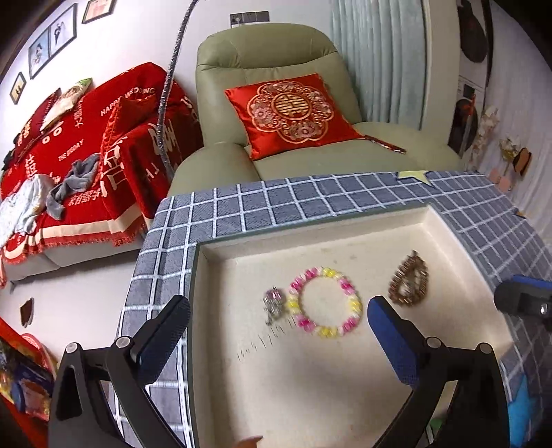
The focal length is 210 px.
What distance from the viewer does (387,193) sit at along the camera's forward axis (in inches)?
11.82

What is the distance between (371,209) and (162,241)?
0.29 metres

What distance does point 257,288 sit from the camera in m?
0.20

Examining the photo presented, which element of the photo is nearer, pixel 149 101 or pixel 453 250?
pixel 453 250

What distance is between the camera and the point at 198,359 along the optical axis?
0.14 metres

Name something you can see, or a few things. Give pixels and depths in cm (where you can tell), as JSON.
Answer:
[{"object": "grey checked tablecloth", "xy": [310, 203], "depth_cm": 29.5}, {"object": "brown hair clip", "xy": [408, 281], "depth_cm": 17.6}, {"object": "pink-yellow bead bracelet", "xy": [326, 302]}, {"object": "cream tray", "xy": [459, 248], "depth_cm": 18.3}]

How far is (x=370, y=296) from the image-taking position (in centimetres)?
18.3

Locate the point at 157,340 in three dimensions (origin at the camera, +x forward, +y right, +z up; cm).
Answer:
(7.0, -5.0, -4.4)

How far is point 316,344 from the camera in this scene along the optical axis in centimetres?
15.8

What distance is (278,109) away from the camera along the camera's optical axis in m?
0.66

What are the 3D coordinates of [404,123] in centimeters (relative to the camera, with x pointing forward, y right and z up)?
(77.1, 59.0, 52.6)

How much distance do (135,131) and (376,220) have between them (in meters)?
0.79

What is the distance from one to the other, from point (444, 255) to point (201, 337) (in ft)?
0.92

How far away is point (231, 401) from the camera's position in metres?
0.13

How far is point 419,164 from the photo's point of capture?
1.744 feet

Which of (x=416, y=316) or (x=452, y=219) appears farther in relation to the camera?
(x=452, y=219)

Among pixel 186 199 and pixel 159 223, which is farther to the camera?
pixel 186 199

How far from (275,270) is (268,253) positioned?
0.94 inches
